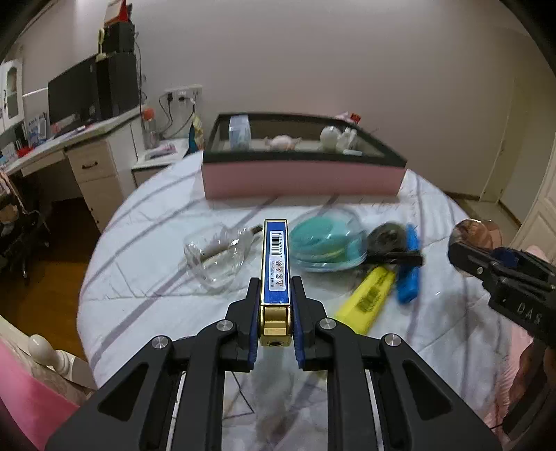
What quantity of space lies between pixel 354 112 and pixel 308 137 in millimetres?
1144

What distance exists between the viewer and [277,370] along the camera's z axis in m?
0.109

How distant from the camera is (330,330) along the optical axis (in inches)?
2.86

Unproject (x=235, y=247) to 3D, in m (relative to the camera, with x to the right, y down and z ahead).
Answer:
(-0.032, 0.016, 0.178)

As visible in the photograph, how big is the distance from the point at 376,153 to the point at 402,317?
0.279 meters

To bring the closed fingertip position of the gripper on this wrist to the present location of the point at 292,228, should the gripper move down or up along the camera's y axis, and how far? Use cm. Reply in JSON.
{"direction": "up", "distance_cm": 3.5}

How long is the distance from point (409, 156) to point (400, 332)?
1.909 m

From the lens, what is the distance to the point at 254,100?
3.765 ft

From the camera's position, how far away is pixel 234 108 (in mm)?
1166

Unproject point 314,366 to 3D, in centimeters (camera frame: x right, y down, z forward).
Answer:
(1.5, 5.0, 6.5)

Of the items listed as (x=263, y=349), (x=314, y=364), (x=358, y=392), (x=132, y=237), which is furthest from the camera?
(x=132, y=237)

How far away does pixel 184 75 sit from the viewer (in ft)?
3.153

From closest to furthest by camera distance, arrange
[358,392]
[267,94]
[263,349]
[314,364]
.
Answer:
[358,392], [314,364], [263,349], [267,94]

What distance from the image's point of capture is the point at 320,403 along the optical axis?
0.092m

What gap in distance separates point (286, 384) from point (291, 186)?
209 mm

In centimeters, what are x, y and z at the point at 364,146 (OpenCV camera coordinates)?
(17.1, -15.4, 35.6)

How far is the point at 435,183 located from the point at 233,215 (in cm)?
235.6

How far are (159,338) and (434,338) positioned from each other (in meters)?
0.188

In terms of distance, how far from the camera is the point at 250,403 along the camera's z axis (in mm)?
92

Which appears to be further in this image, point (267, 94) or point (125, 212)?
point (267, 94)

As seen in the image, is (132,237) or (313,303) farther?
(132,237)

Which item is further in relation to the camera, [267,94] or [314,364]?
[267,94]

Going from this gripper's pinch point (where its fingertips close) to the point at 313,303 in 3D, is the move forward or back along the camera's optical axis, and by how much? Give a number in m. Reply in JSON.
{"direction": "back", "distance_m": 0.038}

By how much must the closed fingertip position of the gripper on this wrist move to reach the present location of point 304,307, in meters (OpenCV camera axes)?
(0.014, 0.000, -0.042)

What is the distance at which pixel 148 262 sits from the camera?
0.164m

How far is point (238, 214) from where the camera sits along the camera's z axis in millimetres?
225

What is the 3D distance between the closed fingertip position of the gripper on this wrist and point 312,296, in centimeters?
4.1
